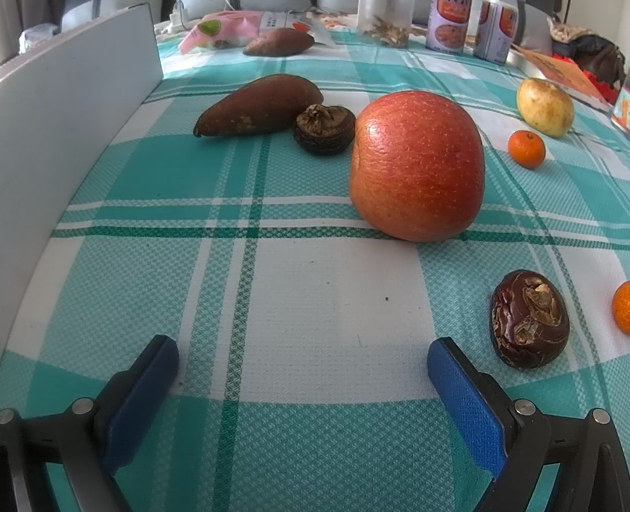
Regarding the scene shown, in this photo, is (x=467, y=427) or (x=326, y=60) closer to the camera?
(x=467, y=427)

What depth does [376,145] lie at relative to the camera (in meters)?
0.114

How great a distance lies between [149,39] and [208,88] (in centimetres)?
10.0

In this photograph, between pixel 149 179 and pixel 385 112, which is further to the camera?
pixel 149 179

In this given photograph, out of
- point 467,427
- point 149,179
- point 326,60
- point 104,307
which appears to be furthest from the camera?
point 326,60

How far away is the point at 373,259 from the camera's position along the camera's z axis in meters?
0.141

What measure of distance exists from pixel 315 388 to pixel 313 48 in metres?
0.398

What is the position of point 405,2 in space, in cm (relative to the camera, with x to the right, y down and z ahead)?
(13.7, -36.8, 33.5)

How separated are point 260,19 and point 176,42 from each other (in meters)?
0.187

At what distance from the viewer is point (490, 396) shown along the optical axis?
0.072 m

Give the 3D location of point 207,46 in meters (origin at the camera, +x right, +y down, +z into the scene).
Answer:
(-0.145, -0.290, 0.347)

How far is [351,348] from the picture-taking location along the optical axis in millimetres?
115

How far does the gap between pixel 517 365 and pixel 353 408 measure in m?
0.068

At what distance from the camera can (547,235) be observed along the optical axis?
0.153 meters

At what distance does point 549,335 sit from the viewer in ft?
0.311

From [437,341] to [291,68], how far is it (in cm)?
30.5

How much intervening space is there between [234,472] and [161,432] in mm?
31

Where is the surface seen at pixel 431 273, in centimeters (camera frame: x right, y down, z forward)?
(5.3, 0.8, 13.6)

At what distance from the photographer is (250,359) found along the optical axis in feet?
0.364

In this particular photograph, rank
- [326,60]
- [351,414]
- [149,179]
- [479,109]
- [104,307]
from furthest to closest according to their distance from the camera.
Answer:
[326,60] > [479,109] > [149,179] > [104,307] > [351,414]

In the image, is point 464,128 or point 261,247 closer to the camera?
point 464,128

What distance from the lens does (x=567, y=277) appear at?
13.5 centimetres

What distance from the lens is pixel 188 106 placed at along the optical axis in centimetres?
23.6
